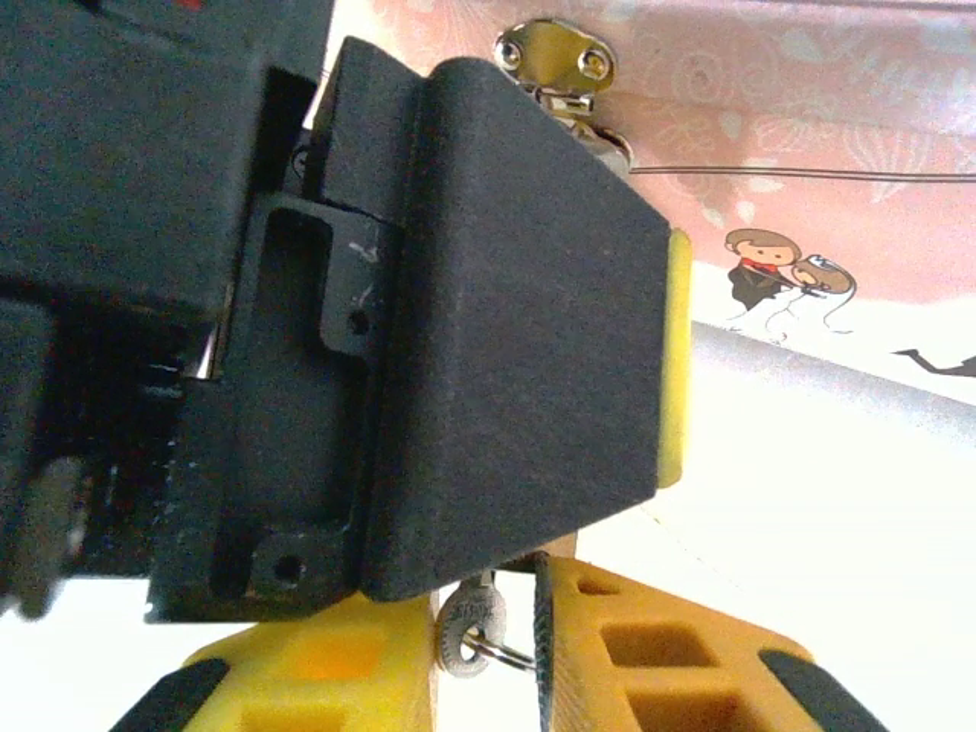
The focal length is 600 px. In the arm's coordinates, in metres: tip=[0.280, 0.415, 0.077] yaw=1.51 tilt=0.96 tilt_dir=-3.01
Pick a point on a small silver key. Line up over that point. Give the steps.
Small silver key: at (476, 606)
Where the gripper would land: (490, 594)
Offset right in the picture ≈ -0.002 m
Offset up in the picture ≈ -0.002 m
Picture right, in the arm's axes = (cos(yaw), sin(yaw)) = (cos(1.51), sin(1.51)) = (0.061, 0.998)
Picture up, in the arm's axes = (-sin(yaw), cos(yaw)) = (-0.998, 0.061)
Move = offset right × picture right + offset up × picture up = -0.002 × (0.061, 0.998) + (-0.002) × (-0.998, 0.061) = (0.002, -0.002) m
New position = tip + move = (0.280, 0.415) + (0.002, -0.002) = (0.282, 0.413) m
Length of the move = √(0.002² + (-0.002)²) = 0.003 m
Lined up before the move (within 0.02 m)? 0.003 < 0.02, so yes
